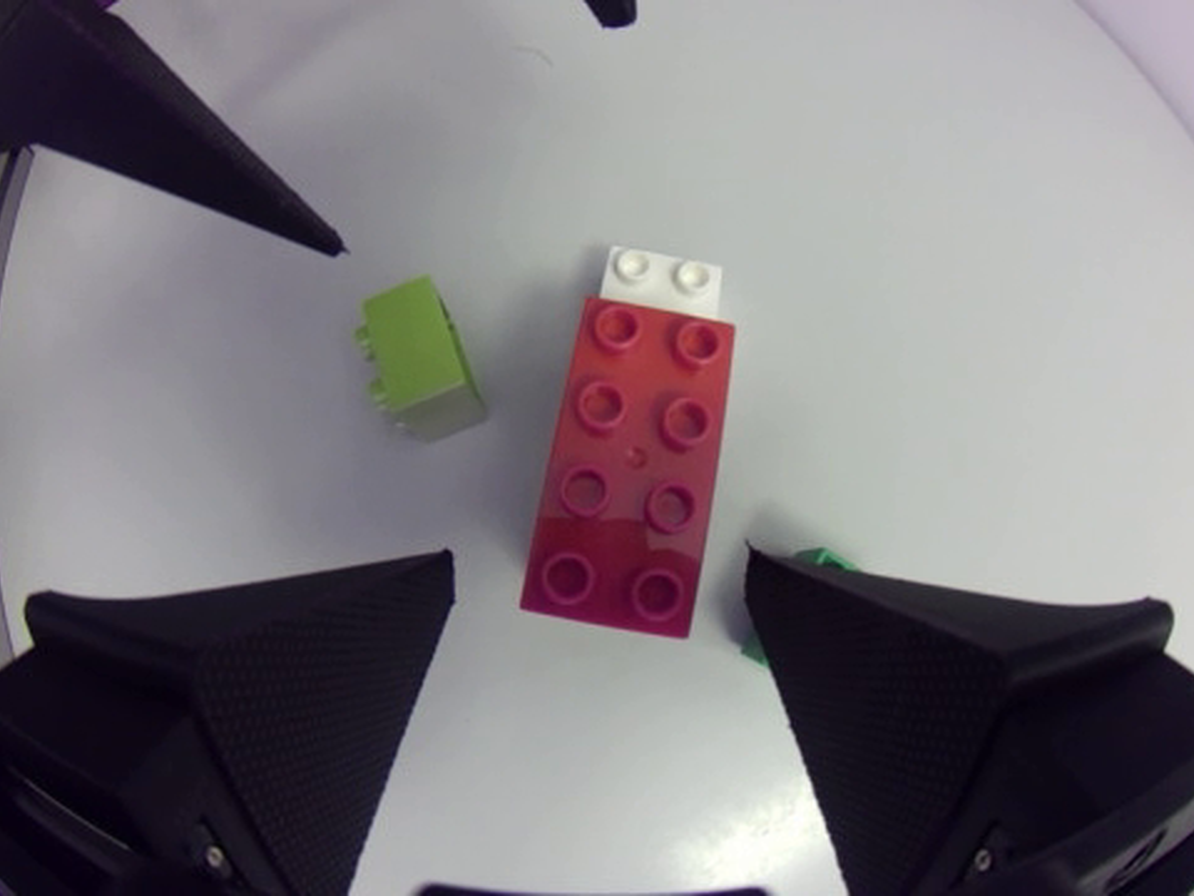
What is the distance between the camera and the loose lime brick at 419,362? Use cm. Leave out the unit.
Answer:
13
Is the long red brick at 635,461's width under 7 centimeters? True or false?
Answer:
True
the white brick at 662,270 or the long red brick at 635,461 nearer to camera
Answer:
long red brick
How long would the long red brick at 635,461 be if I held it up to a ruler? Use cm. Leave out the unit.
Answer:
6
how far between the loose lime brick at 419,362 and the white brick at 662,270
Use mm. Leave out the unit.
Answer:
68
